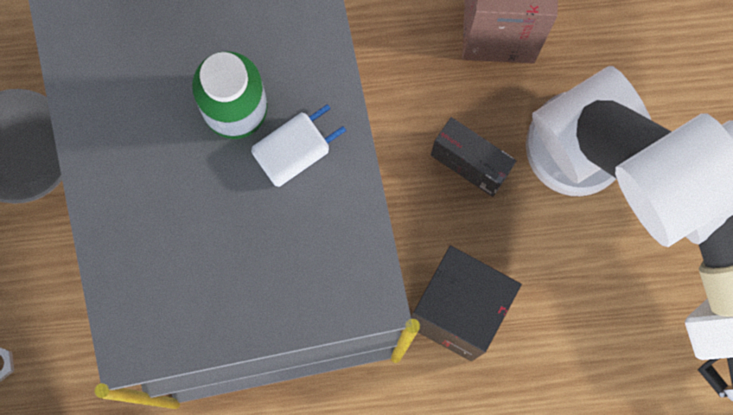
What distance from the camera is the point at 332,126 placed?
1248 mm

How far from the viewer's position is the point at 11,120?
1748 millimetres

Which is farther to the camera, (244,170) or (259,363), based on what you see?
(259,363)

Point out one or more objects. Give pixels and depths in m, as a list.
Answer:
- bottle [230,94]: 1.137 m

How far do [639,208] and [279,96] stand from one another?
1.183 ft

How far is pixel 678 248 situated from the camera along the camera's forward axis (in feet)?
5.72

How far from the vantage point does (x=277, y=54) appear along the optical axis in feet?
4.12

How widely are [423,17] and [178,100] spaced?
570mm

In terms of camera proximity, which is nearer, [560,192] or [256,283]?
[256,283]

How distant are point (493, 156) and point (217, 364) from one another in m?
0.52

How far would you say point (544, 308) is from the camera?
173.6cm

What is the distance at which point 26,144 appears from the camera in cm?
175.0

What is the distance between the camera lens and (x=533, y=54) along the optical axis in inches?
68.04

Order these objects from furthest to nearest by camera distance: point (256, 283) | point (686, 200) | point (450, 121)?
point (450, 121), point (686, 200), point (256, 283)

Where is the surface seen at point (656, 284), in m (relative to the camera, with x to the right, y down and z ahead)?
(0.287, 0.076, 1.740)

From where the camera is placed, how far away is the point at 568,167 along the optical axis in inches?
64.04

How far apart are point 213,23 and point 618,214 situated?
62.5cm

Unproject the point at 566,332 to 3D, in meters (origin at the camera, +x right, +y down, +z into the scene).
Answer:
(0.197, 0.123, 1.734)
